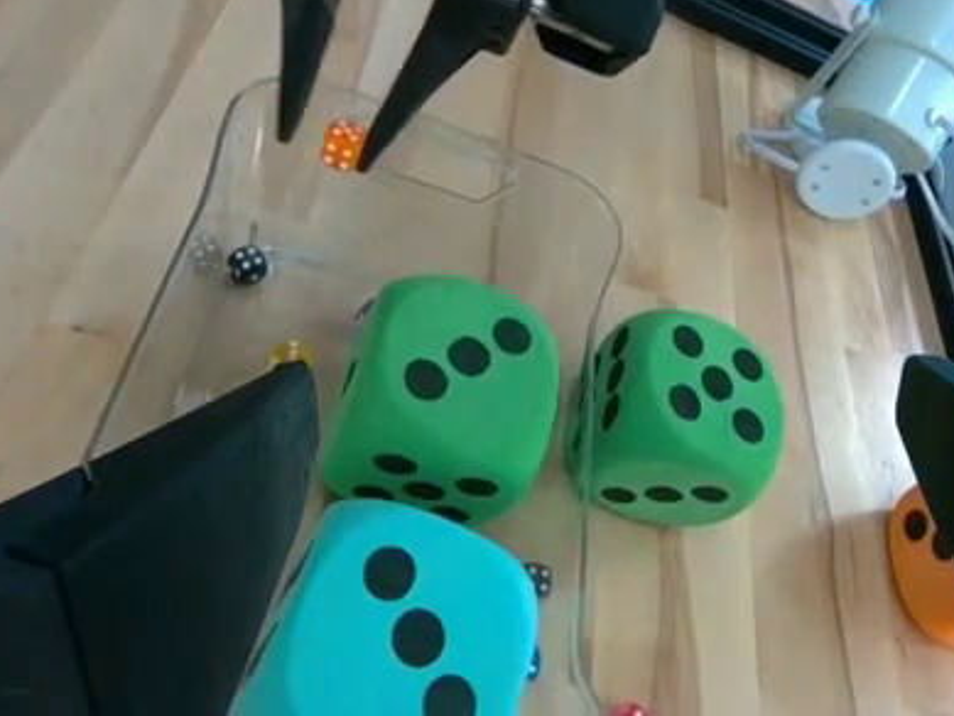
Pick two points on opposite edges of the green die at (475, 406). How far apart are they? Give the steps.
Real size ≈ 8.0 cm
Endpoints: (347, 371), (550, 428)
Apparent size = √((550 - 347)² + (428 - 371)²) = 211 px
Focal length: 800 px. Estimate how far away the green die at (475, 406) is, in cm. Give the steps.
Distance from the camera = focal length × real size / apparent size = 800 × 8.0 / 211 = 30.3 cm
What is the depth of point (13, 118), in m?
0.376
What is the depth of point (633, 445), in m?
0.346
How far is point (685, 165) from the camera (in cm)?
57.4
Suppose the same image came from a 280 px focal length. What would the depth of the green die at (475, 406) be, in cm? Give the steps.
Distance from the camera = focal length × real size / apparent size = 280 × 8.0 / 211 = 10.6 cm
